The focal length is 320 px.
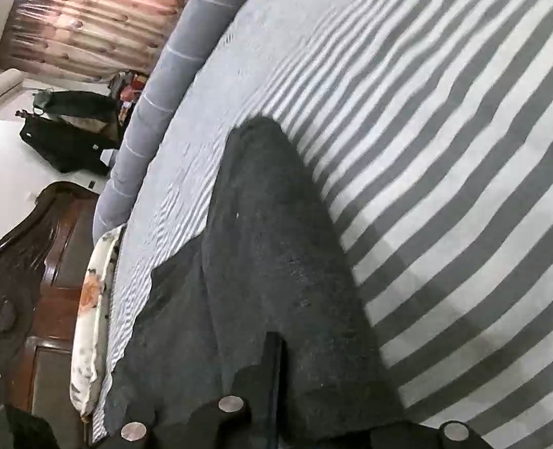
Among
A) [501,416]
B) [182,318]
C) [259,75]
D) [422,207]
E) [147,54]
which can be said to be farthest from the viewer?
[147,54]

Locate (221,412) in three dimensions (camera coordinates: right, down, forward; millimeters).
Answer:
(-15, 47, 68)

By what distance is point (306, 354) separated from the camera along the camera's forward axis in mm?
92

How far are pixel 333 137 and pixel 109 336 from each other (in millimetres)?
835

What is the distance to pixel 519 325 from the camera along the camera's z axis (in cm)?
6.2

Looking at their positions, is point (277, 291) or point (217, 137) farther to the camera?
point (217, 137)

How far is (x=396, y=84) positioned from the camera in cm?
13.1

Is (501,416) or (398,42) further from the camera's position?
(398,42)

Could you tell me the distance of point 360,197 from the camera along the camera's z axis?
128 millimetres

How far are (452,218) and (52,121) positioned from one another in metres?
2.686

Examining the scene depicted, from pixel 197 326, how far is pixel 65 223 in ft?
5.863

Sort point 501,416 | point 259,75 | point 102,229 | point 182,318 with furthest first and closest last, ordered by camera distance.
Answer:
point 102,229 > point 259,75 > point 182,318 > point 501,416

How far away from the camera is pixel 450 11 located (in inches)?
4.45

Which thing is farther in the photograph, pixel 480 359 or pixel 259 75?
pixel 259 75

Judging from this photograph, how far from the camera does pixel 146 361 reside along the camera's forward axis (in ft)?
0.975

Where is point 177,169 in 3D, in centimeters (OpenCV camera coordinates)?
(-16.8, -9.6, 51.5)

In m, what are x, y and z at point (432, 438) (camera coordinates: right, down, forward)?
(0.038, 0.052, 0.057)

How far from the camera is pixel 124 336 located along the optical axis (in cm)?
53.5

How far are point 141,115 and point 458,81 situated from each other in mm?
1079

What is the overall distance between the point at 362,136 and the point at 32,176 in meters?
2.409

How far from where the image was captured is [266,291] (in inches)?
5.19

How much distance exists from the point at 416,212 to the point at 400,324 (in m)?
0.039

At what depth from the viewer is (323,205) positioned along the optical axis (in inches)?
5.82
